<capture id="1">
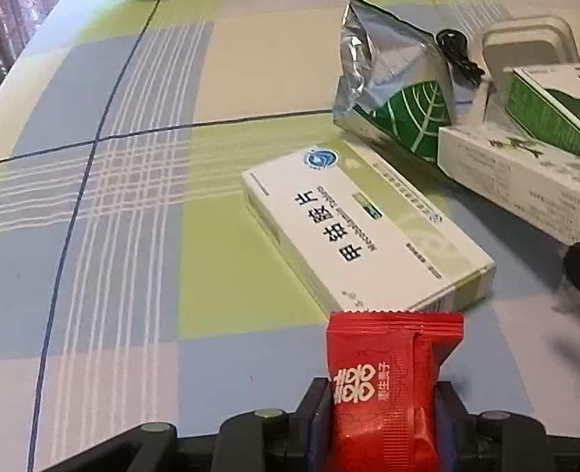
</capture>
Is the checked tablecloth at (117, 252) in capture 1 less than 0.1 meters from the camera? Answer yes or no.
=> no
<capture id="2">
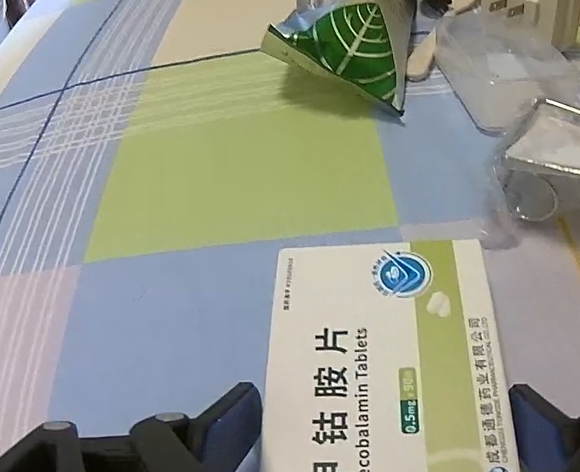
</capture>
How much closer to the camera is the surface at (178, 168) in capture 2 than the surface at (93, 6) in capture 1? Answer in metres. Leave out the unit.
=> 0.266
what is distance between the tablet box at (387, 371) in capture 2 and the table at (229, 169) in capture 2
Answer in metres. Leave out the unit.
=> 0.150
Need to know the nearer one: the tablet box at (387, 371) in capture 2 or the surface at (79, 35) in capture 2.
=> tablet box at (387, 371) in capture 2
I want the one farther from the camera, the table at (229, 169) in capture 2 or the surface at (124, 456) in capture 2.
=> table at (229, 169) in capture 2
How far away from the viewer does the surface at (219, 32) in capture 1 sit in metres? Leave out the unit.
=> 0.446
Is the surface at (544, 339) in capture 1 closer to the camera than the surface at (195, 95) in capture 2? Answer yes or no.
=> yes
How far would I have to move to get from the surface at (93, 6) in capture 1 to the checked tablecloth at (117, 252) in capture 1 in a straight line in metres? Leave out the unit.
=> 0.397
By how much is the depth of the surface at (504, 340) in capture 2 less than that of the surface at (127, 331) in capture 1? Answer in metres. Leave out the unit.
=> 0.069
